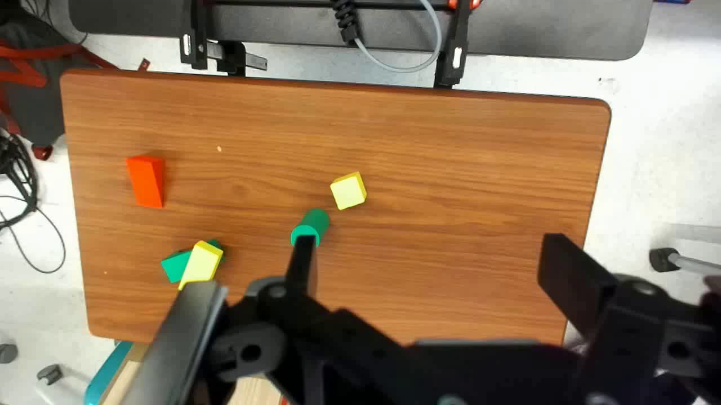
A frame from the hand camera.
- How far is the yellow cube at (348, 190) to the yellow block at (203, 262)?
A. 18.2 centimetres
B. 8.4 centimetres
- A.
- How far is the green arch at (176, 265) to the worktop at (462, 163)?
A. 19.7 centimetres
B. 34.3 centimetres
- B.
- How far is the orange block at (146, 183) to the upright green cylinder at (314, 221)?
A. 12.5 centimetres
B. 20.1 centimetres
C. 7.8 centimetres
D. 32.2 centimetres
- B.
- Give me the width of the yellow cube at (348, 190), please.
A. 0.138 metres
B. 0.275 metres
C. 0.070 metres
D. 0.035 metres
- D.
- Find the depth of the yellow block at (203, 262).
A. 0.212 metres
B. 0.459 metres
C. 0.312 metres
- B.
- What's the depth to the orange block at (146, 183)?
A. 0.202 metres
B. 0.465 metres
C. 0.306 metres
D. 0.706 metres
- B.
